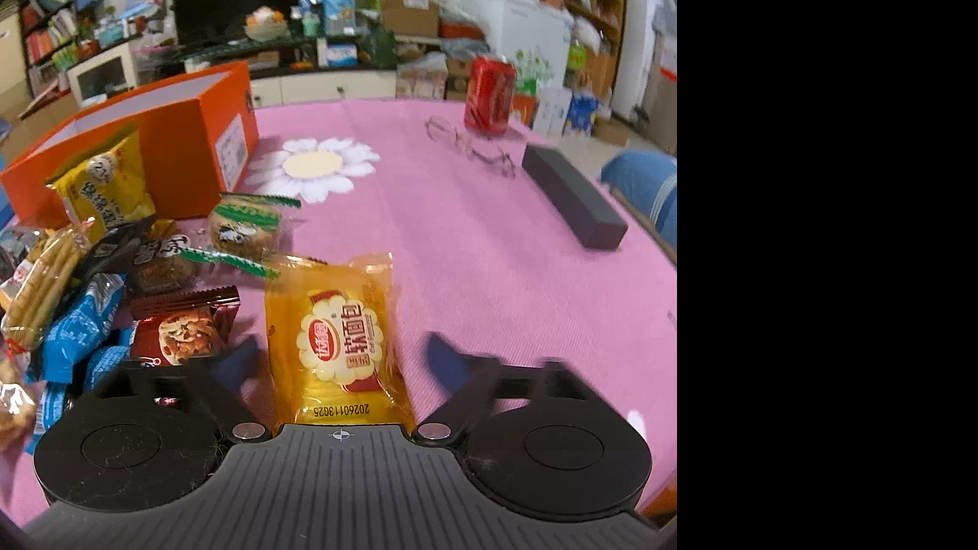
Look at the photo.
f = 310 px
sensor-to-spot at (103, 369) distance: 12.0 cm
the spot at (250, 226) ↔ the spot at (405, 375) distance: 12.7 cm
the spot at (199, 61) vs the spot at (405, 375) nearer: the spot at (405, 375)
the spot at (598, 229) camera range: 19.6 cm
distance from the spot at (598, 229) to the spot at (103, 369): 34.8 cm
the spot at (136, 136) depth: 17.1 cm
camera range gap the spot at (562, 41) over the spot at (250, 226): 93.3 cm
